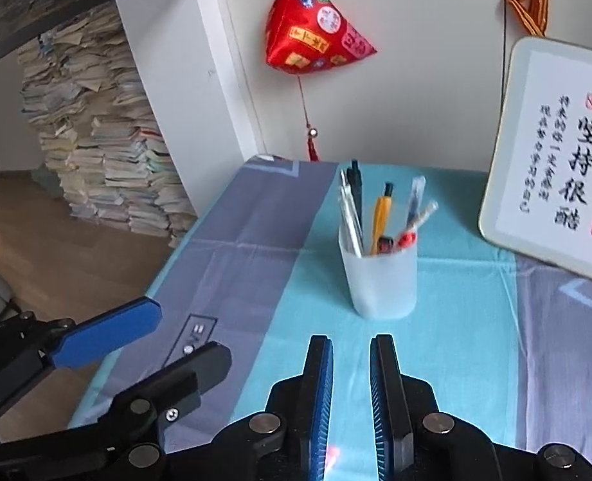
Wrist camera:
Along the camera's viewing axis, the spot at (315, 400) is 8.8 centimeters out.
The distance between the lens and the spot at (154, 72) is 80.7 centimeters.
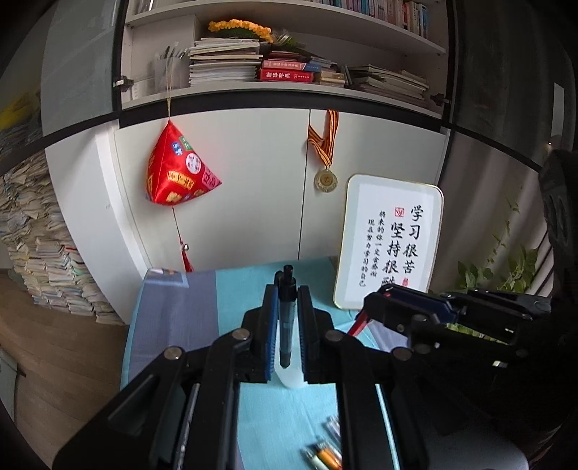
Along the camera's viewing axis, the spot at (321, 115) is 50.6 centimeters out.
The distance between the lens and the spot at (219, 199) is 58.0 centimeters.
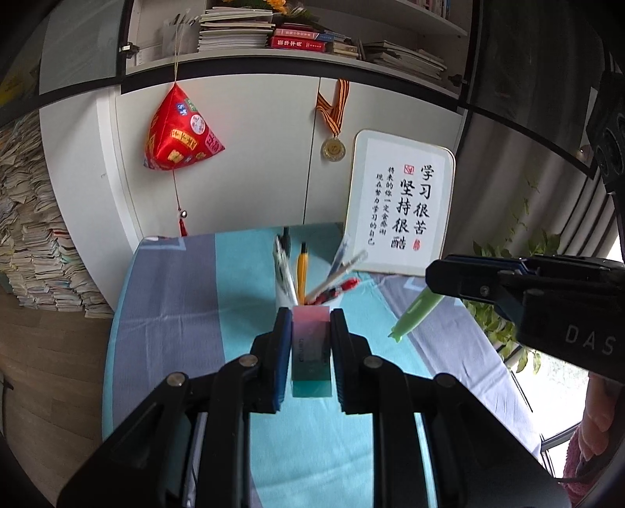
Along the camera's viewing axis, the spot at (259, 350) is 9.0 centimeters out.
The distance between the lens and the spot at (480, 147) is 65.4 centimeters.
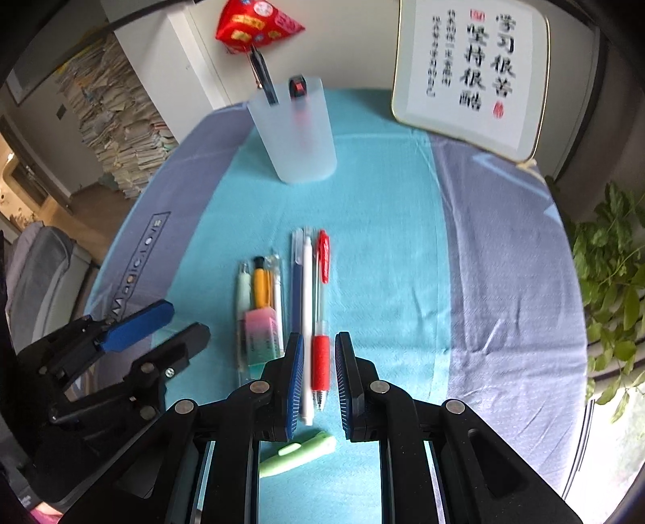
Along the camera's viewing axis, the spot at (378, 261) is 19.1 centimeters out.
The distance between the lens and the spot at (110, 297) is 23.2 centimeters.
